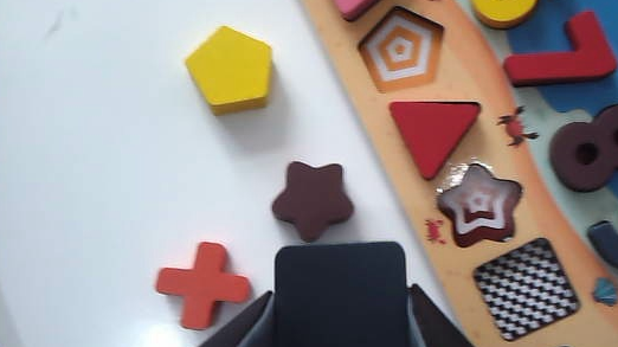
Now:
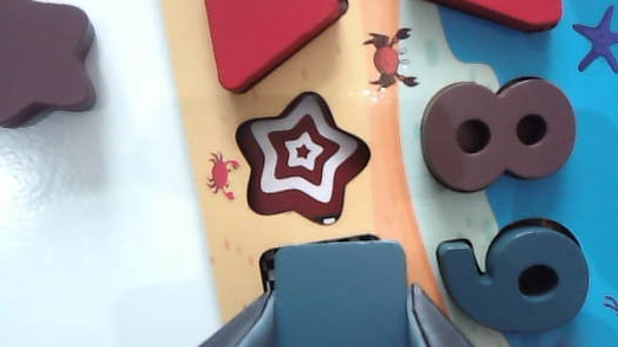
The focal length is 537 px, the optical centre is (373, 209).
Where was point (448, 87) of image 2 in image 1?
[559, 130]
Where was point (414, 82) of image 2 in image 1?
[536, 135]
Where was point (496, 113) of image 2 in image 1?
[596, 134]
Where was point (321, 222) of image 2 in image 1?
[503, 240]
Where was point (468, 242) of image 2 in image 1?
[607, 221]
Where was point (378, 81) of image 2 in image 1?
[512, 142]
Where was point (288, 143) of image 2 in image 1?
[467, 199]
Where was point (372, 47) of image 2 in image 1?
[503, 125]
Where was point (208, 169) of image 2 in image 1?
[426, 230]
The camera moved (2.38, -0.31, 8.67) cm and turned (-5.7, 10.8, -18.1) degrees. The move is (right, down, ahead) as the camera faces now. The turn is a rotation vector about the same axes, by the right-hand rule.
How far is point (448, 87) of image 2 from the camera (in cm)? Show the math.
Match in image 1: (559, 130)
Lens distortion: small
Corrected for the turn = (559, 130) rotated by (5.7, -10.8, 18.1) degrees = (477, 125)
Shift in y = 125 - 87 = 38 px
Pixels from centre = 125 - 209 = -84 px
Depth = (focal length * move down - pixels from centre * move ahead) / shift = (537 * (-0.31) - (-84) * 8.67) / 38 = (-166.47 - (-728.28)) / 38 = 561.81 / 38 = 14.8 cm
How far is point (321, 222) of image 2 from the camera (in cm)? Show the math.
Match in image 1: (503, 240)
Lens distortion: small
Corrected for the turn = (503, 240) rotated by (5.7, -10.8, 18.1) degrees = (393, 209)
Shift in x = 393 - 321 = 72 px
Pixels from centre = 393 - 373 = 20 px
Depth = (focal length * move right - pixels from centre * move ahead) / shift = (537 * 2.38 - 20 * 8.67) / 72 = (1278.06 - 173.4) / 72 = 1104.66 / 72 = 15.3 cm
